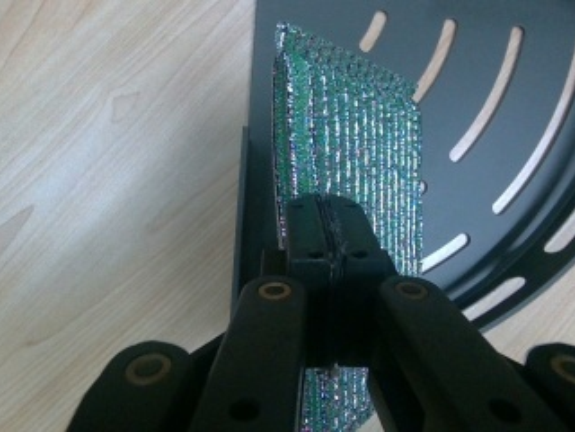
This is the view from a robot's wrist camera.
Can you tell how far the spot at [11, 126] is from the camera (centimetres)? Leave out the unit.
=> 20.7
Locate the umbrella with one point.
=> umbrella not visible
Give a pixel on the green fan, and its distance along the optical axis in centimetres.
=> no green fan in this image
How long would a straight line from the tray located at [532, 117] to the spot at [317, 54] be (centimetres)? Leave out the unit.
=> 16.4
